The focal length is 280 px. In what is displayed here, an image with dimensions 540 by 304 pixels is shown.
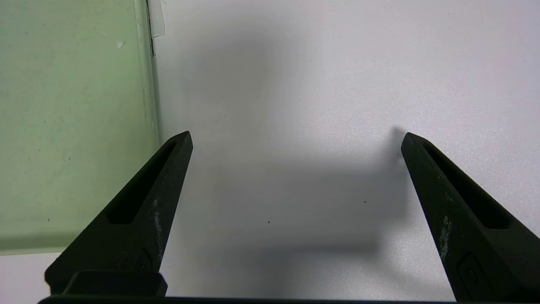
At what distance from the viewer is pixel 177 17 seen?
149 mm

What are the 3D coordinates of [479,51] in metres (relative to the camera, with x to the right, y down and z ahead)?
(0.098, -0.049, 0.128)

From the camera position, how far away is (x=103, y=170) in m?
0.152

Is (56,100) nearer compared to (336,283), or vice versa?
(336,283)

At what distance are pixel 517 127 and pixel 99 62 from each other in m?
0.215

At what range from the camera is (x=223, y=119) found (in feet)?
0.475

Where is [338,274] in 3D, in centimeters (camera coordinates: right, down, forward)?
(3.2, 5.8, 13.5)

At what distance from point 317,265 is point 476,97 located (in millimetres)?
111

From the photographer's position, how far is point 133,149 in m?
0.150

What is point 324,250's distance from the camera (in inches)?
5.37

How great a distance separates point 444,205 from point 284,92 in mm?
86

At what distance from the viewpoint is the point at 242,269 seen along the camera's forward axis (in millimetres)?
142

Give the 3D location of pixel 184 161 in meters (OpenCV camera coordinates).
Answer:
(-0.038, 0.003, 0.117)

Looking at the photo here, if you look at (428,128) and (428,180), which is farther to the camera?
(428,128)

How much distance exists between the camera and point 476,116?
128 millimetres

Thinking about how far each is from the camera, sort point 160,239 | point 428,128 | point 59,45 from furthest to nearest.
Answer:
1. point 59,45
2. point 428,128
3. point 160,239

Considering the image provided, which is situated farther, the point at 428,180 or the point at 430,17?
the point at 430,17

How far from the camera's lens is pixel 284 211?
140 millimetres

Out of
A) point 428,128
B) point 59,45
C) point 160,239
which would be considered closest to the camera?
point 160,239

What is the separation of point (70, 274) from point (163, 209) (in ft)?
0.107

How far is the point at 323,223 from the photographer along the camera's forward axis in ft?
0.449

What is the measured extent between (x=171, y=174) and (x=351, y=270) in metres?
0.096

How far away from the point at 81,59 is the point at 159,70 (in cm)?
4.7
